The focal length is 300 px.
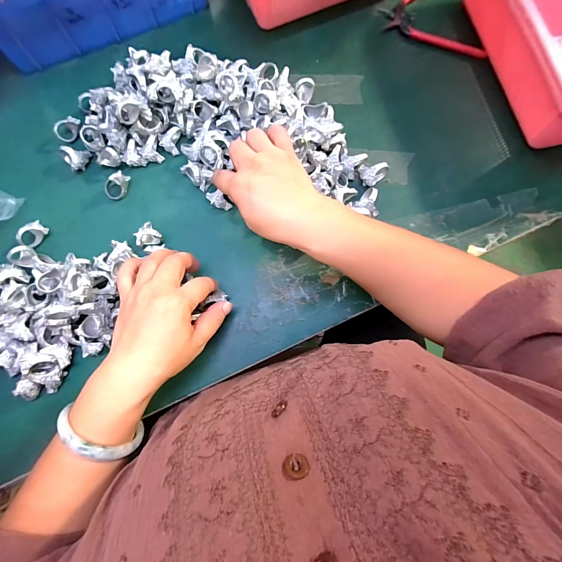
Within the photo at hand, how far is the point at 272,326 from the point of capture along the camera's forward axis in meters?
0.34

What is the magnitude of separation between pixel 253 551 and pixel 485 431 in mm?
124

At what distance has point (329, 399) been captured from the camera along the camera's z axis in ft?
0.63

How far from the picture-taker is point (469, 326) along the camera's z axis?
25.5 cm

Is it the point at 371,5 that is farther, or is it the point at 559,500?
the point at 371,5

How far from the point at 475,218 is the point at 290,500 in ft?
1.18

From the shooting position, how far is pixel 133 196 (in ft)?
1.19

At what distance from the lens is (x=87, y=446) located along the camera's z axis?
0.22 m

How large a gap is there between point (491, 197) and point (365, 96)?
0.648ft

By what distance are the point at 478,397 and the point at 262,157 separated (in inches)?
9.45

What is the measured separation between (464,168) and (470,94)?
0.10m

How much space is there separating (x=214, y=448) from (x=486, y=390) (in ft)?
0.54

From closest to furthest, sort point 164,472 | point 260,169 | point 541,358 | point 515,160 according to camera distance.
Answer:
1. point 164,472
2. point 541,358
3. point 260,169
4. point 515,160

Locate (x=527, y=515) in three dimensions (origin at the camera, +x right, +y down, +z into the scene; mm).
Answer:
(98, 94, 129)

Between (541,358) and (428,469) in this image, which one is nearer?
(428,469)

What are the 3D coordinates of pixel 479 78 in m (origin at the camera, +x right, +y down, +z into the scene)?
(0.250, -0.256, 0.403)

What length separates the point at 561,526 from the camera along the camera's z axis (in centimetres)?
12.4

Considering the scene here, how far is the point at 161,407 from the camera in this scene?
1.023 feet

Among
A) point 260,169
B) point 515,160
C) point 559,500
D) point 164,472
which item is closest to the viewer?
point 559,500

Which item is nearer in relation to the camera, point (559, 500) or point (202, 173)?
point (559, 500)

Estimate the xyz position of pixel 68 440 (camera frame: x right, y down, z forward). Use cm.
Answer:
(-16.1, 12.0, 21.9)

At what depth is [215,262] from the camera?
35.1cm

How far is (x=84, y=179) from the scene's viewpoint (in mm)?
364
